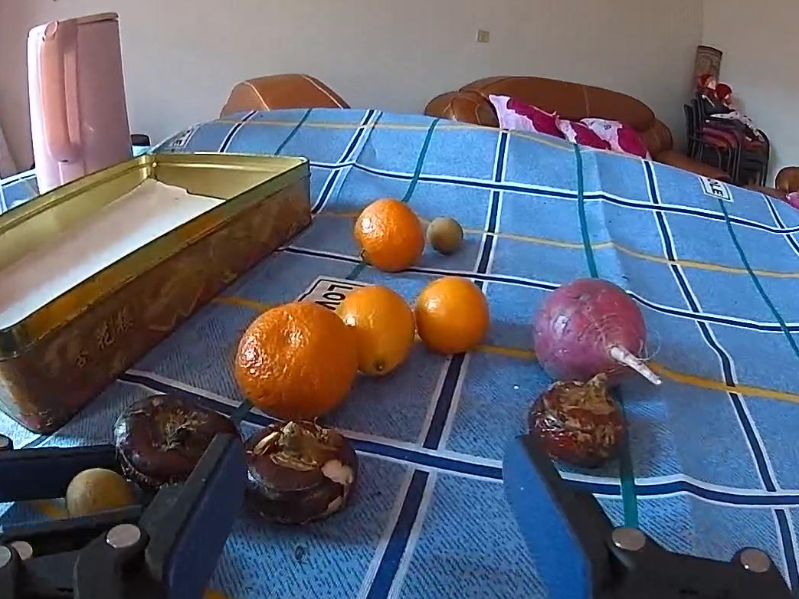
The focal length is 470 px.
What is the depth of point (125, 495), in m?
0.126
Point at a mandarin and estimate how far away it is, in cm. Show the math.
Pixel: (296, 357)
Edges: (243, 336), (351, 385)
Apparent size = √((351 - 243)² + (385 - 336)²) = 119 px
Real size ≈ 4.6 cm
Depth = focal length × real size / apparent size = 470 × 4.6 / 119 = 18.2 cm
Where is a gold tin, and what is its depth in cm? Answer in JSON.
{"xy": [50, 364], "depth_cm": 16.2}
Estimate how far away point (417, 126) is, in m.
0.472
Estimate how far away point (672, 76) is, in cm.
307.3
